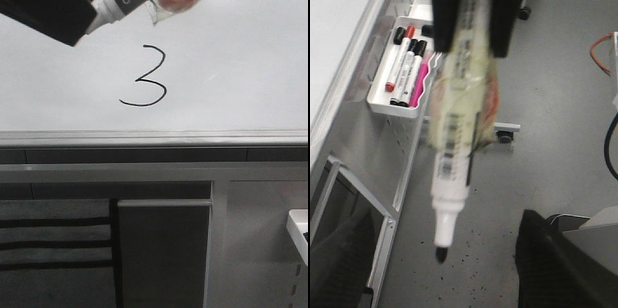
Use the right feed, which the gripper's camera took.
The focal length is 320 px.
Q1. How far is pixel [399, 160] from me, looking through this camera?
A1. Roughly 27.4 in.

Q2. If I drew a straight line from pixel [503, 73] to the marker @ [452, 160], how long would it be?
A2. Best guess: 51.7 in.

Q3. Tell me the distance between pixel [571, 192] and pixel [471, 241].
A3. Just about 15.0 in.

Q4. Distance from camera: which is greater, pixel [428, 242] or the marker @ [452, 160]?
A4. pixel [428, 242]

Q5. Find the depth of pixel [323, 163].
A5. I'd say 13.8 in.

